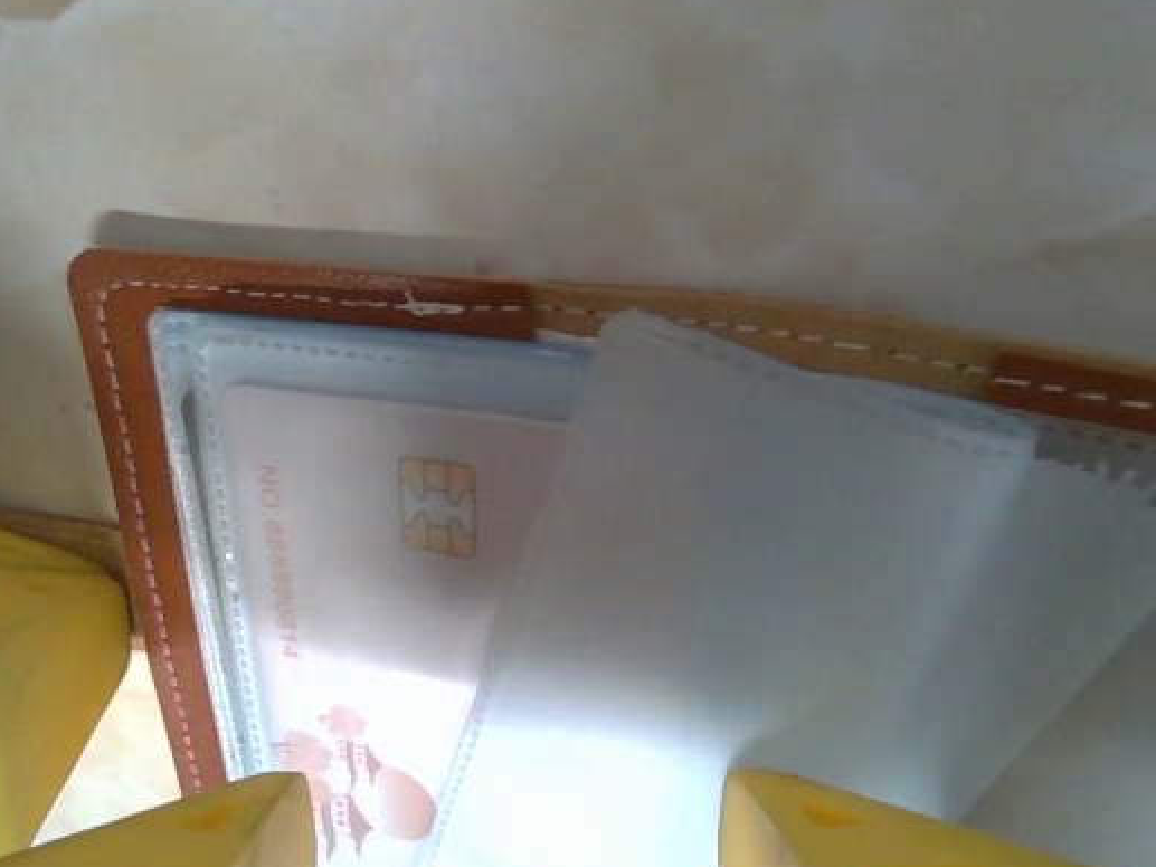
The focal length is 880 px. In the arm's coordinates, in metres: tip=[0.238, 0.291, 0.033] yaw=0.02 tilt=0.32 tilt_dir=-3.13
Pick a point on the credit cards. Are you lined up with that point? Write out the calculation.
Credit cards: at (367, 606)
Going straight down, the gripper lands at: (561, 708)
Error right in the picture ≈ -0.026 m
Error up in the picture ≈ 0.010 m
Picture right, in the arm's axes = (cos(yaw), sin(yaw)) = (cos(0.02), sin(0.02)) = (1.000, 0.020)
Picture up, in the arm's axes = (-sin(yaw), cos(yaw)) = (-0.020, 1.000)
Move = error right * picture right + error up * picture up = -0.026 * (1.000, 0.020) + 0.010 * (-0.020, 1.000) = (-0.026, 0.009) m
Target = tip + move = (0.238, 0.291) + (-0.026, 0.009) = (0.212, 0.300) m
Distance to move = sqrt((-0.026)^2 + 0.009^2) = 0.028 m
Lined up (within 0.02 m)? 0.028 >= 0.02, so no
